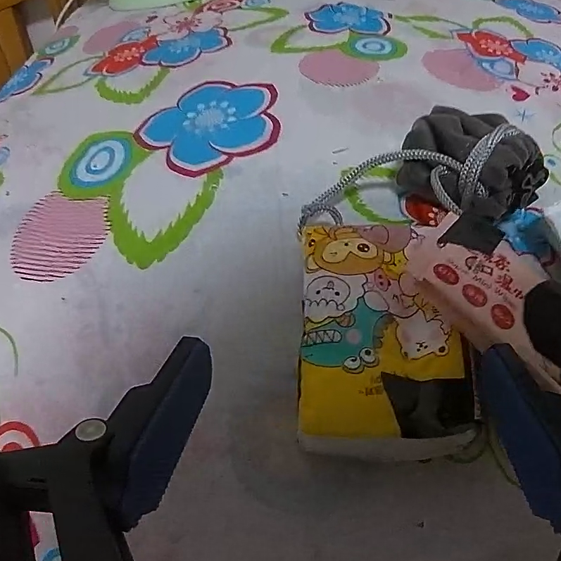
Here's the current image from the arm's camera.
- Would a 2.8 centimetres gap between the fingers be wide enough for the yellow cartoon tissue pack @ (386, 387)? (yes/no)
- No.
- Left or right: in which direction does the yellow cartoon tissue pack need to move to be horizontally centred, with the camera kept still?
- Left.
